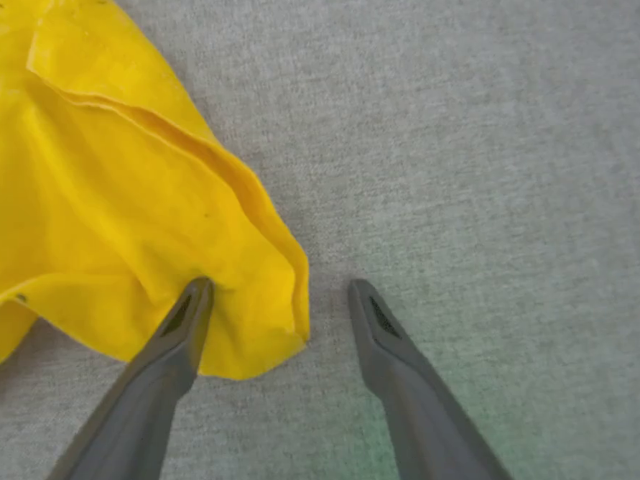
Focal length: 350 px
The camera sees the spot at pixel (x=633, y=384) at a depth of 3.8 in.
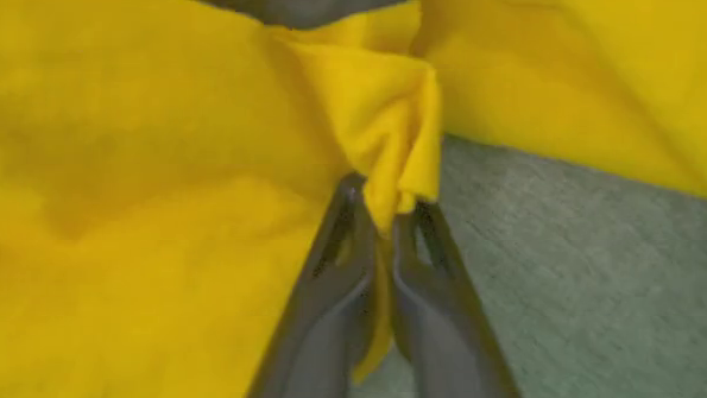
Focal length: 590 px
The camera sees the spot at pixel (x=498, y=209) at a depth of 4.6 in.
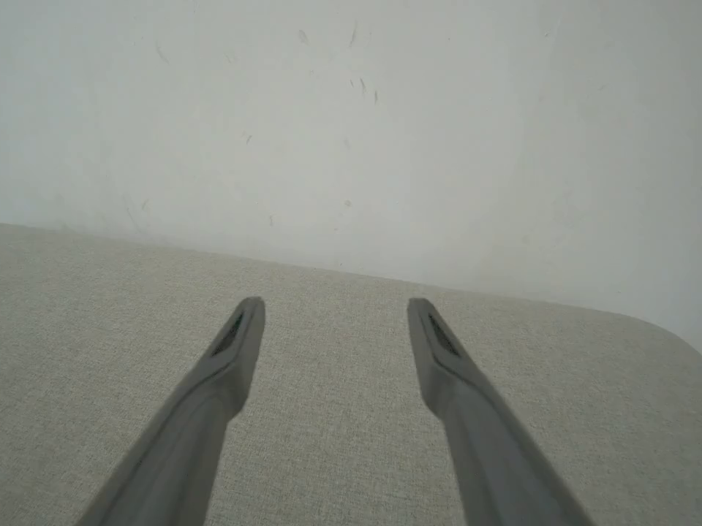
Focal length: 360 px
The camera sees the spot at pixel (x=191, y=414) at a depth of 2.8 in.
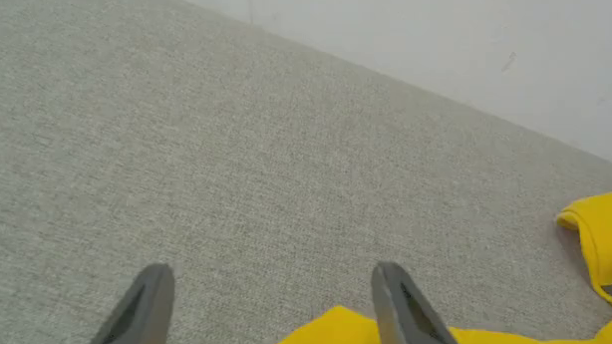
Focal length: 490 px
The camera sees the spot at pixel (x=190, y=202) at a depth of 7.3 in.
